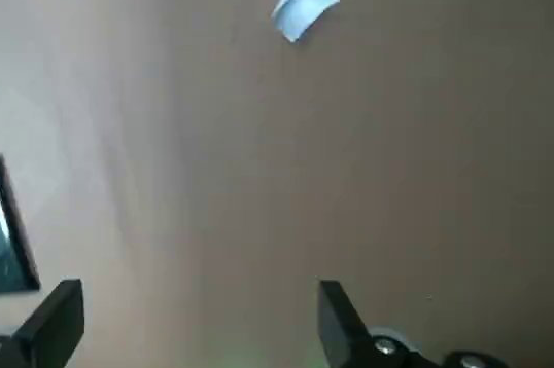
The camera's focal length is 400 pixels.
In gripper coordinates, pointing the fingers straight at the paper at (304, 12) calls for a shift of 9.6 centimeters right and 17.0 centimeters up.
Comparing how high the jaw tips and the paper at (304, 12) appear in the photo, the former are lower.
